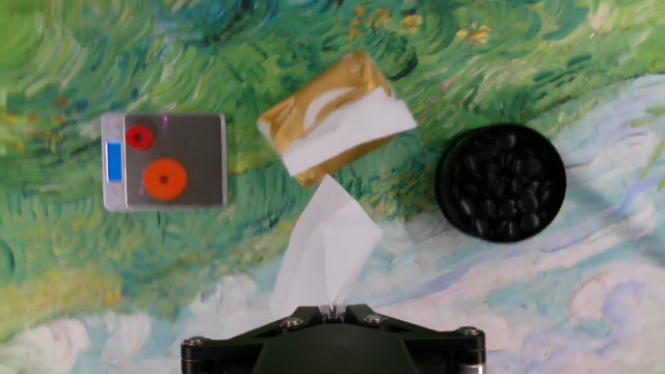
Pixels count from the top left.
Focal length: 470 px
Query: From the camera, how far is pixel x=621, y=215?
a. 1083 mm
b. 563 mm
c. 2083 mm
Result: b. 563 mm
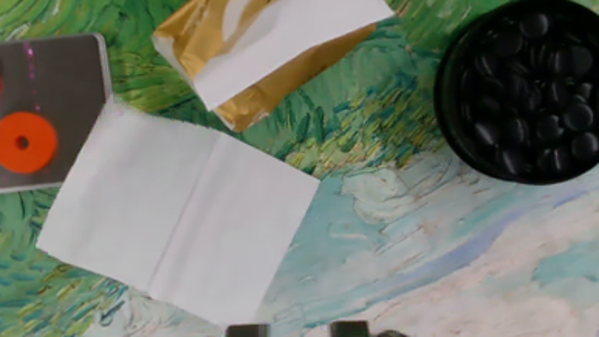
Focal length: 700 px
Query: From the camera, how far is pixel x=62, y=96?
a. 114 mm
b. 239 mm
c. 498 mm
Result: c. 498 mm
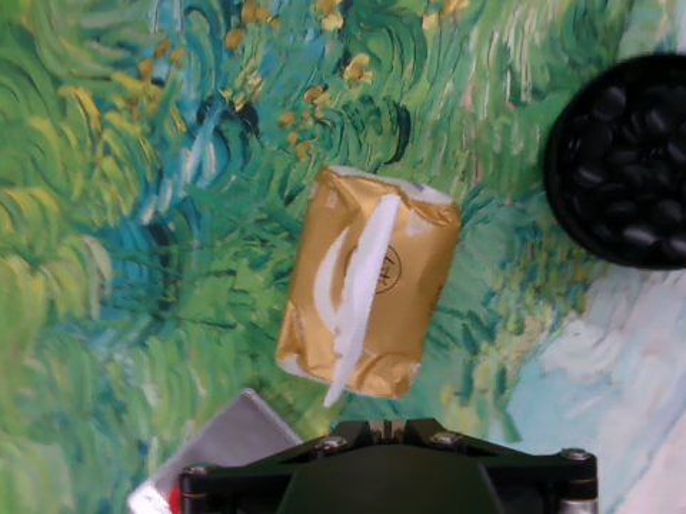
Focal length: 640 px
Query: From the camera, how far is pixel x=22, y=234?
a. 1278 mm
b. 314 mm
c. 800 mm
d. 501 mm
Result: d. 501 mm
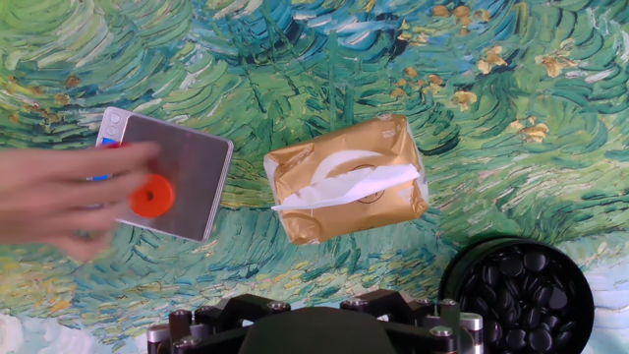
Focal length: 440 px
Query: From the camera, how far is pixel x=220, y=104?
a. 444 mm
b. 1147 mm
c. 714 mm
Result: a. 444 mm
